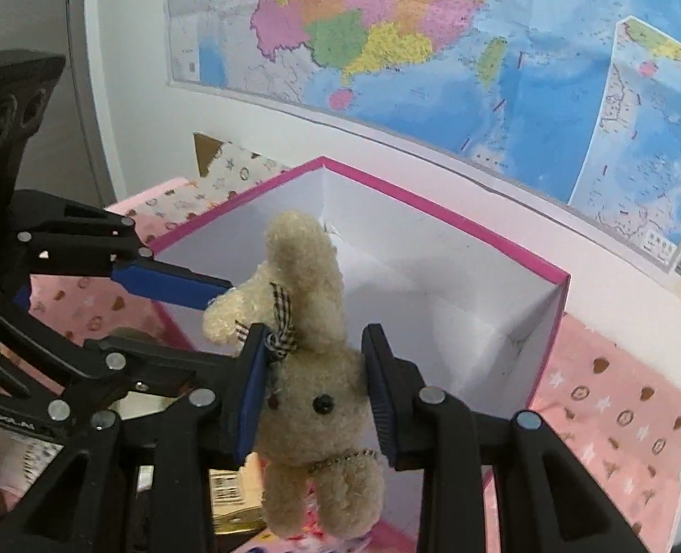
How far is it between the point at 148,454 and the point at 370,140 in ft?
1.197

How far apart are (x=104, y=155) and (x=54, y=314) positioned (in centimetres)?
109.2

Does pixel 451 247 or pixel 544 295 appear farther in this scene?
pixel 451 247

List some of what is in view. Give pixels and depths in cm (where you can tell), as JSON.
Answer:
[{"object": "toy rabbit", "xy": [311, 397], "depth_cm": 10.6}, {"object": "pink bedspread", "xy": [616, 397]}, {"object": "pink box", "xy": [436, 234], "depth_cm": 31.5}]

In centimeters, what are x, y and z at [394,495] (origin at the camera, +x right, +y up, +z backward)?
(4.1, -15.5, -19.8)

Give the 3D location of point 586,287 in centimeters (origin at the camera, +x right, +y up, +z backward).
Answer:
(24.6, -1.6, -27.0)

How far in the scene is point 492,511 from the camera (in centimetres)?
19.3

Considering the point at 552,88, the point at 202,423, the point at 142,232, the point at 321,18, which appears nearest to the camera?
the point at 202,423

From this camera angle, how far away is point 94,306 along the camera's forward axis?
316 mm

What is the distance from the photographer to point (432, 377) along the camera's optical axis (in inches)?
11.05

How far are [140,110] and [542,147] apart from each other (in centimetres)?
92.7

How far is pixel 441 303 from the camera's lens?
0.347 metres

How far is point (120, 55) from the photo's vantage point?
2.166ft

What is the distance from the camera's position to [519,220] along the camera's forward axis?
298mm

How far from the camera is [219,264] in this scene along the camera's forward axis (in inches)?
12.25

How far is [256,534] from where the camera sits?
0.549 feet

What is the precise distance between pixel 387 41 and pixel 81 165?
4.292 feet
